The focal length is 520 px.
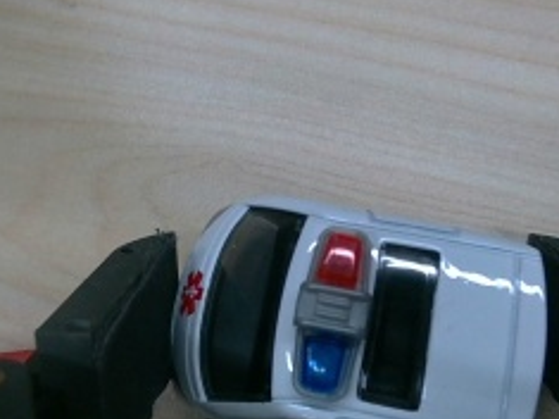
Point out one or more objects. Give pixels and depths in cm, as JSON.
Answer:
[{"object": "wooden table", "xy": [517, 91], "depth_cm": 11.7}, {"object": "white toy ambulance", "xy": [419, 341], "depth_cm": 6.6}]

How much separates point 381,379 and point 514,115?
0.078 metres

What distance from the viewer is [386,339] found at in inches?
2.63

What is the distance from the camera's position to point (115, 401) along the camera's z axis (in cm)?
6.6

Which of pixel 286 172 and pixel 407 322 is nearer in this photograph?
pixel 407 322

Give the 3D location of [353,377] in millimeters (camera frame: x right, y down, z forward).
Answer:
(10, 22, 65)

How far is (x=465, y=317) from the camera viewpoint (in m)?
0.066

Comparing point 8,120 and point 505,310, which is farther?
point 8,120

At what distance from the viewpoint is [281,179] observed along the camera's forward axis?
0.116 meters

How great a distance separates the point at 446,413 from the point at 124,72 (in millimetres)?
104

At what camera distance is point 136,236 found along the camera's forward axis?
115 mm

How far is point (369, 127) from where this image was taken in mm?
118

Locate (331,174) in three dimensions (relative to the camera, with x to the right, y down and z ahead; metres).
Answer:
(0.012, -0.008, 0.115)

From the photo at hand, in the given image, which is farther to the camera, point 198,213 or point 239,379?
point 198,213

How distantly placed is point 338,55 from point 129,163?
0.055 metres

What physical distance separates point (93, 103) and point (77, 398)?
8.1cm

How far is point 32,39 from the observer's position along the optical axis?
0.435ft

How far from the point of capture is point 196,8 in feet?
0.430
